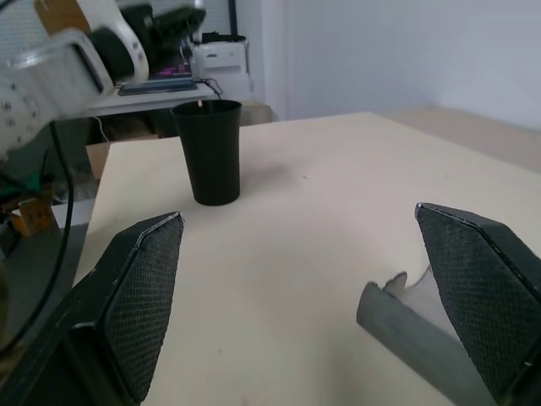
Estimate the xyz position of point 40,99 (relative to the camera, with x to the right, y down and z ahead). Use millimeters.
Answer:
(-186, -85, 271)

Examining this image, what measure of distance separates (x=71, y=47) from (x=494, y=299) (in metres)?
0.33

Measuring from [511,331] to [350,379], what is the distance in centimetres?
16.2

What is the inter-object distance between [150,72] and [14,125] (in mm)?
134

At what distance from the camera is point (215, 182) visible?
38.2 centimetres

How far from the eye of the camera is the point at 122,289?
62mm

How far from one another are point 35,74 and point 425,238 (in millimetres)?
304

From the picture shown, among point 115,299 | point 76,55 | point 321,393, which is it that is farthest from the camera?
point 76,55

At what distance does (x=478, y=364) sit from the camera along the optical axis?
7.2 centimetres

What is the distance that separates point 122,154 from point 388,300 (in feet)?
1.69

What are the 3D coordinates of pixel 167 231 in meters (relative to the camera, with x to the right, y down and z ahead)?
(-0.026, 0.008, 0.089)

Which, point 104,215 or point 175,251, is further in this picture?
point 104,215

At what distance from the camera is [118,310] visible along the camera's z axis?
0.197ft

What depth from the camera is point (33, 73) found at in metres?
0.26

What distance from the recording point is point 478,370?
7.2cm

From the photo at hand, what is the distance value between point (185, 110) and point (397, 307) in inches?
11.48

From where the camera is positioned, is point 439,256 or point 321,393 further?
point 321,393

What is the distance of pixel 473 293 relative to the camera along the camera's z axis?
74 mm

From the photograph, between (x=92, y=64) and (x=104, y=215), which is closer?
(x=92, y=64)

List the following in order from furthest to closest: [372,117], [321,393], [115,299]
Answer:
[372,117] > [321,393] > [115,299]

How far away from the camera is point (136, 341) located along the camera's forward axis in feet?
0.22

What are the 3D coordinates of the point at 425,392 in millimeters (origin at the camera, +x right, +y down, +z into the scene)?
(93, 111, 192)

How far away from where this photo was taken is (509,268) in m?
0.06
